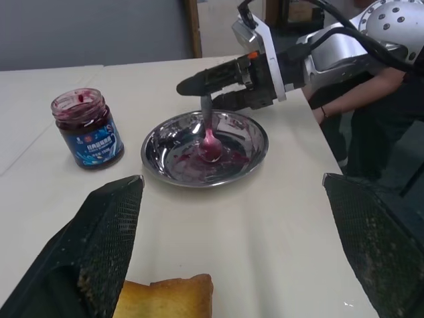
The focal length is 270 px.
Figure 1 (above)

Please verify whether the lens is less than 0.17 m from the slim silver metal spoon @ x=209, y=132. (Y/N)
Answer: N
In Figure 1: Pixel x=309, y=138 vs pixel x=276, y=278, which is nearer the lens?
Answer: pixel x=276, y=278
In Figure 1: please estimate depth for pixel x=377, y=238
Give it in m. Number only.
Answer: 0.069
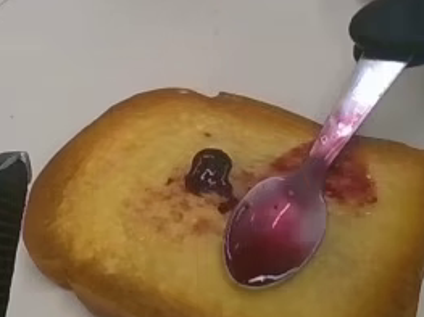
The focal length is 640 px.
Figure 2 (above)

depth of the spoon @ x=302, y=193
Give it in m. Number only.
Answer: 0.207
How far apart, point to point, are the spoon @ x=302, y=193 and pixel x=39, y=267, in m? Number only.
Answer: 0.091
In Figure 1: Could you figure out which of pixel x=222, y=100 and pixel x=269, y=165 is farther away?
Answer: pixel x=222, y=100
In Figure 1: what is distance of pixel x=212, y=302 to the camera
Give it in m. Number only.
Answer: 0.188
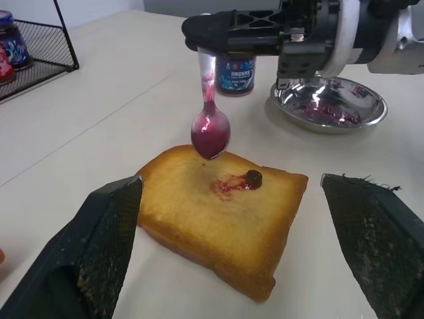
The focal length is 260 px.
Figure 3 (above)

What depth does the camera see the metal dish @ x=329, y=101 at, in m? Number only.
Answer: 0.348
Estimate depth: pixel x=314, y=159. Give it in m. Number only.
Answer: 0.278
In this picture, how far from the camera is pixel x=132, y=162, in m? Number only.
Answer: 0.276
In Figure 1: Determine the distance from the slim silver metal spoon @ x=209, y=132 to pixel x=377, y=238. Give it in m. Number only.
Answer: 0.254
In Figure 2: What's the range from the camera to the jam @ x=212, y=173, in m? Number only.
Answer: 0.229
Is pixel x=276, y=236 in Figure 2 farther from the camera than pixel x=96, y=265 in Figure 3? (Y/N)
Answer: Y
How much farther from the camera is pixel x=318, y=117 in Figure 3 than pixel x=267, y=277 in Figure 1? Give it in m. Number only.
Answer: 0.128
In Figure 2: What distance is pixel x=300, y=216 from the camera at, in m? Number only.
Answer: 0.201
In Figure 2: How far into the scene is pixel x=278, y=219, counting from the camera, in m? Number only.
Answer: 0.199
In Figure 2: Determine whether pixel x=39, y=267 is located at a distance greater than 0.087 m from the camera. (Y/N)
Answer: Y
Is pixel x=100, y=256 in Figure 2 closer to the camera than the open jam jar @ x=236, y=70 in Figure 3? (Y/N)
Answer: Y
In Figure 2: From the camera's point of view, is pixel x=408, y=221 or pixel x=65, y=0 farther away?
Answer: pixel x=65, y=0
